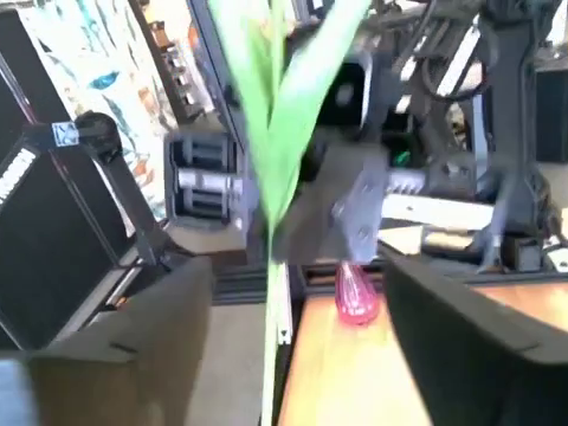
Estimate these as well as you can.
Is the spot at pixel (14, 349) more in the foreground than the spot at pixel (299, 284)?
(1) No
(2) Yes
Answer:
(1)
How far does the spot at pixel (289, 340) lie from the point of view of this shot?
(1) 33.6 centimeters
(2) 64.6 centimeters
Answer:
(2)
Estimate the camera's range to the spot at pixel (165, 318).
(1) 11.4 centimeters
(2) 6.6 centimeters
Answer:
(2)
